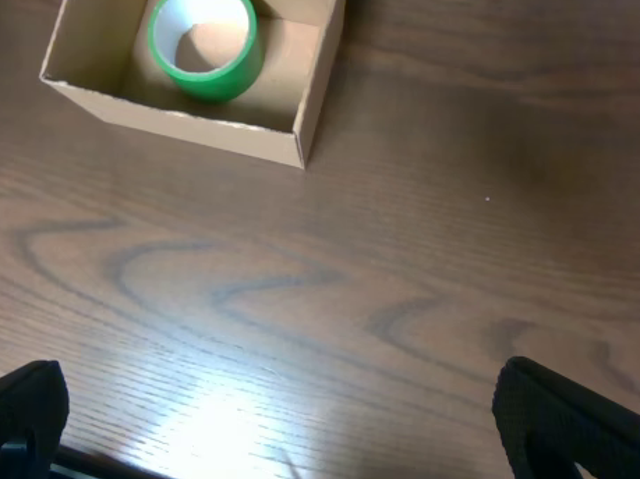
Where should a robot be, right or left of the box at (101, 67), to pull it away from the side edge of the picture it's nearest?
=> right
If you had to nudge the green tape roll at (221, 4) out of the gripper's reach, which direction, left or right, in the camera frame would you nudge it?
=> left
